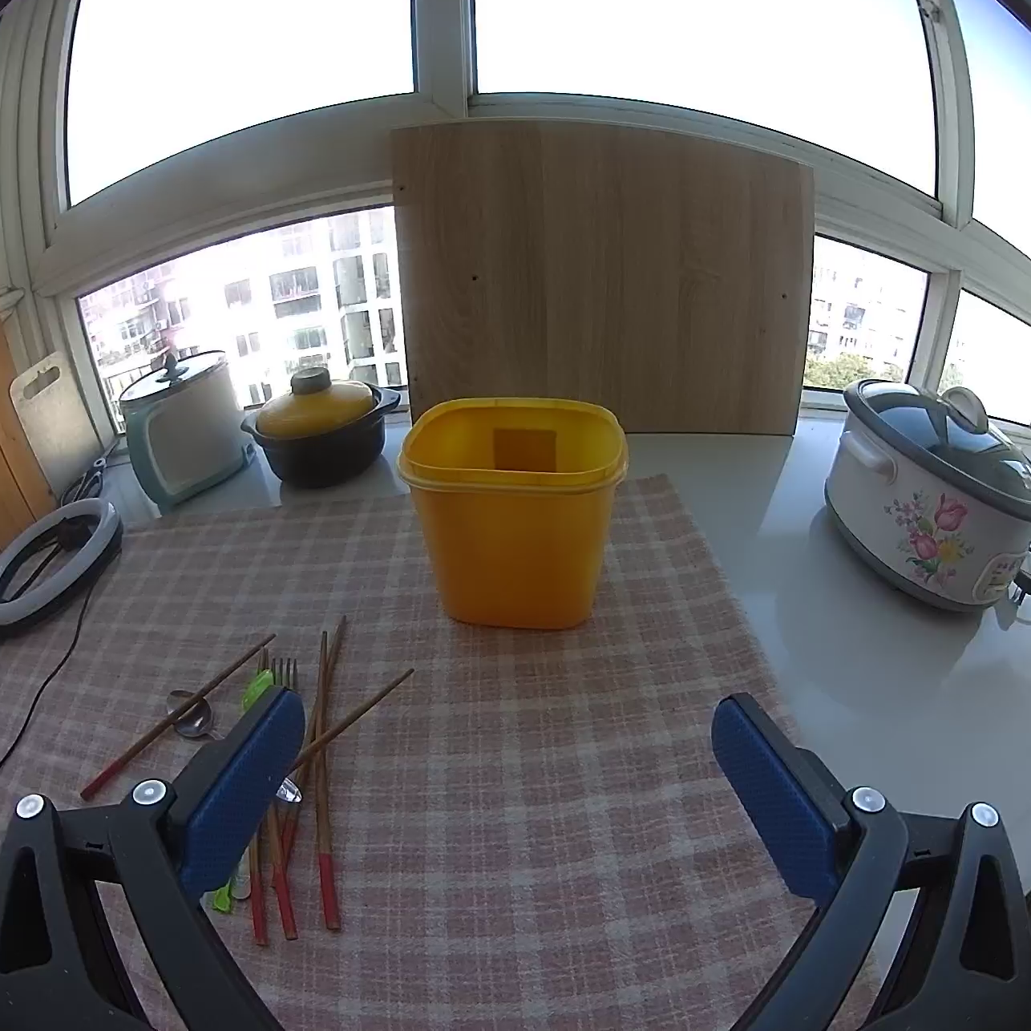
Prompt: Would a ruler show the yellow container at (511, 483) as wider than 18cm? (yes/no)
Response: No

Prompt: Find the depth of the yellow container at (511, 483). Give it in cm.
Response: 27.8cm

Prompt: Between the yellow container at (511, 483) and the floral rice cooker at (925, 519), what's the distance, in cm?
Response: 36.5cm

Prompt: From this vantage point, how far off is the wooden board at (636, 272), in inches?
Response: 20.4in

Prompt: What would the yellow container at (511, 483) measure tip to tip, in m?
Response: 0.172m

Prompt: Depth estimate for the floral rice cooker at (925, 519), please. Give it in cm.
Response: 31.2cm

